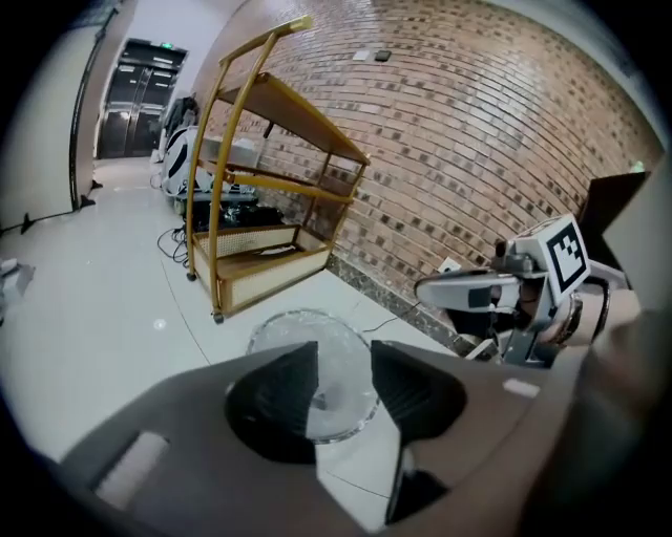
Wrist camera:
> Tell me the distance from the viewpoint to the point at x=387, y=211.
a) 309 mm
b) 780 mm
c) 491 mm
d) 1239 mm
b
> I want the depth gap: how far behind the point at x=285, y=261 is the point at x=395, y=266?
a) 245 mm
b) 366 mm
a
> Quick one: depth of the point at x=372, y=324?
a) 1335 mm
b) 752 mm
b
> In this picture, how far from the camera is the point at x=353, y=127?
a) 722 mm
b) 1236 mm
a
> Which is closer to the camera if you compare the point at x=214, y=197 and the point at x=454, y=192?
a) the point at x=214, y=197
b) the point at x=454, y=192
a
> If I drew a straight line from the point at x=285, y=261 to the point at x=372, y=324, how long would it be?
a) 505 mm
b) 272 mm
a
